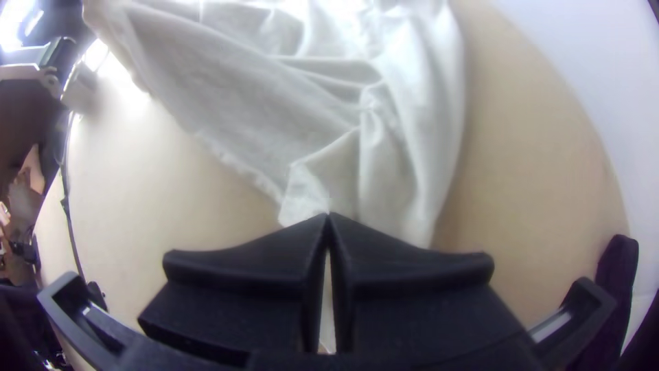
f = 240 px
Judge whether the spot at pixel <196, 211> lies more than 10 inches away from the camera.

No

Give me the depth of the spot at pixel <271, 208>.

175 millimeters

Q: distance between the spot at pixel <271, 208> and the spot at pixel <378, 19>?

210 millimeters

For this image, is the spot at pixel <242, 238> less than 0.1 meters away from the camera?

No

